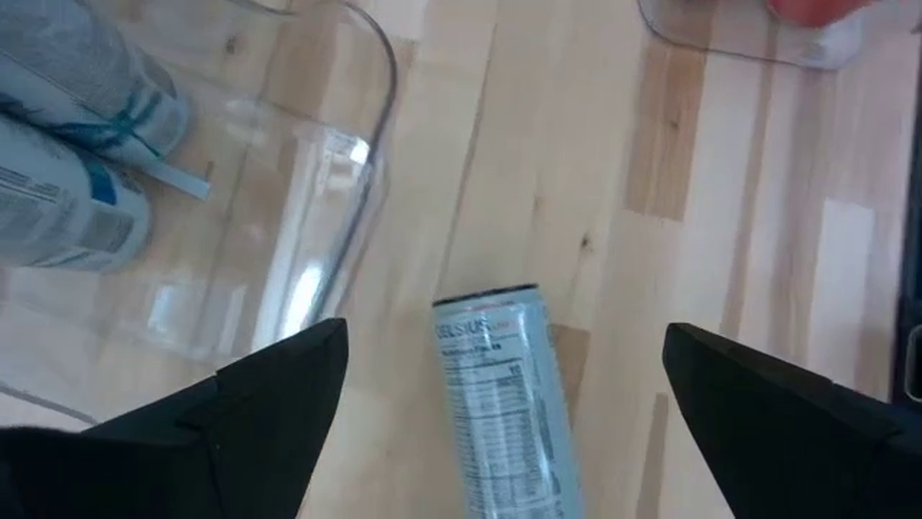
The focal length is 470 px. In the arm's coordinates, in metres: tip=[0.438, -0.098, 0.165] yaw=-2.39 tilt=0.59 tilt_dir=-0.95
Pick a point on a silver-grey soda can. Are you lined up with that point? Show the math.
Silver-grey soda can: at (84, 85)
Where the gripper would land: (470, 359)
Gap right in the image ≈ -0.156 m
Gap up in the image ≈ 0.105 m
Image right, in the arm's axes = (cos(yaw), sin(yaw)) = (cos(-2.39), sin(-2.39)) = (-0.731, -0.683)
Image up, in the arm's axes = (-sin(yaw), cos(yaw)) = (0.683, -0.731)
Move = gap right × image right + gap up × image up = -0.156 × (-0.731, -0.683) + 0.105 × (0.683, -0.731) = (0.186, 0.030) m
New position = tip + move = (0.438, -0.098) + (0.186, 0.030) = (0.624, -0.068) m
Length of the move = √(0.186² + 0.030²) = 0.188 m
Lined up (within 0.02 m)? 0.188 ≥ 0.02, so no
